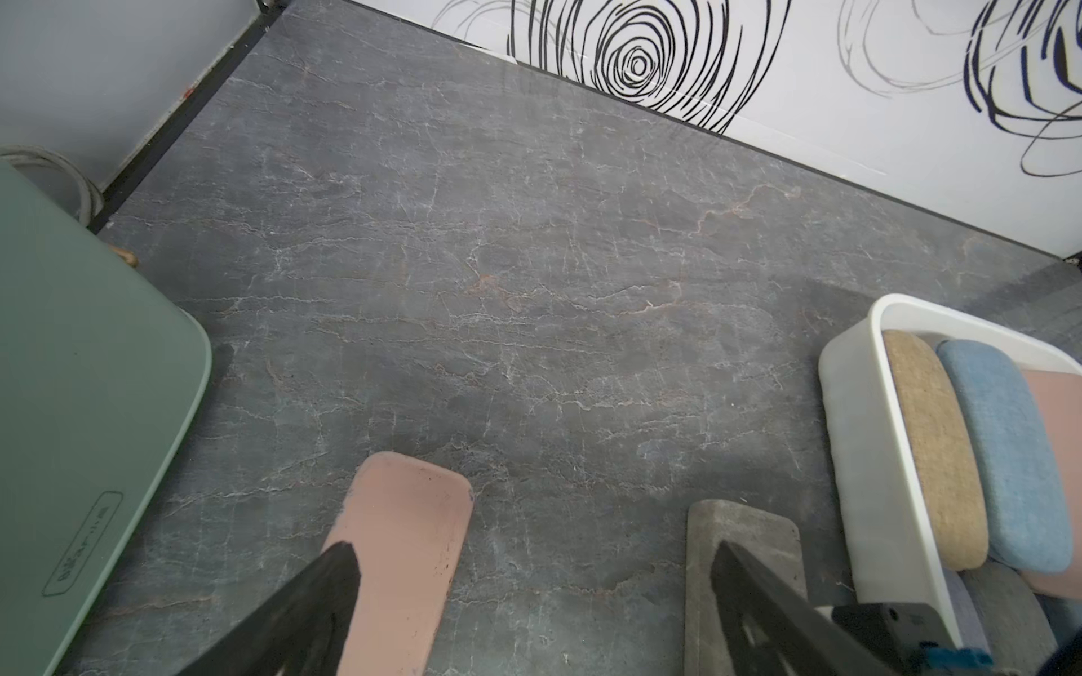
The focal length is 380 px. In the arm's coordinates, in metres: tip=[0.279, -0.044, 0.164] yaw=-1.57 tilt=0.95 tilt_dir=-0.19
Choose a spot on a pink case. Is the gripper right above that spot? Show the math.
Pink case: at (403, 544)
Where the gripper would land: (474, 546)
Error right in the picture: about -0.040 m
Error up in the picture: about 0.001 m
Picture right, in the arm's axes = (cos(yaw), sin(yaw)) = (cos(-1.57), sin(-1.57)) = (0.001, -1.000)
Picture up, in the arm's axes = (-sin(yaw), cos(yaw)) = (1.000, 0.001)
Move = error right * picture right + error up * picture up = -0.040 * (0.001, -1.000) + 0.001 * (1.000, 0.001) = (0.001, 0.040) m
New position = tip + move = (0.279, -0.044) + (0.001, 0.040) = (0.280, -0.004) m
Length of the move = sqrt(0.001^2 + 0.040^2) = 0.040 m
Lined up (within 0.02 m)? 0.040 >= 0.02, so no
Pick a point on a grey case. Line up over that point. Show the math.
Grey case: at (743, 532)
Where the gripper would land: (474, 546)
Error right in the picture: about 0.178 m
Error up in the picture: about 0.007 m
Picture right, in the arm's axes = (cos(yaw), sin(yaw)) = (cos(-1.57), sin(-1.57)) = (0.001, -1.000)
Picture up, in the arm's axes = (-sin(yaw), cos(yaw)) = (1.000, 0.001)
Move = error right * picture right + error up * picture up = 0.178 * (0.001, -1.000) + 0.007 * (1.000, 0.001) = (0.007, -0.178) m
New position = tip + move = (0.279, -0.044) + (0.007, -0.178) = (0.286, -0.222) m
Length of the move = sqrt(0.007^2 + (-0.178)^2) = 0.178 m
Lined up already (within 0.02 m)? 0.178 >= 0.02, so no
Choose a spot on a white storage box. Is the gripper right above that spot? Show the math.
White storage box: at (850, 409)
Where the gripper would land: (474, 546)
Error right in the picture: about 0.289 m
Error up in the picture: about 0.090 m
Picture right, in the arm's axes = (cos(yaw), sin(yaw)) = (cos(-1.57), sin(-1.57)) = (0.001, -1.000)
Picture up, in the arm's axes = (-sin(yaw), cos(yaw)) = (1.000, 0.001)
Move = error right * picture right + error up * picture up = 0.289 * (0.001, -1.000) + 0.090 * (1.000, 0.001) = (0.090, -0.289) m
New position = tip + move = (0.279, -0.044) + (0.090, -0.289) = (0.369, -0.333) m
Length of the move = sqrt(0.090^2 + (-0.289)^2) = 0.303 m
Lined up (within 0.02 m)? 0.303 >= 0.02, so no
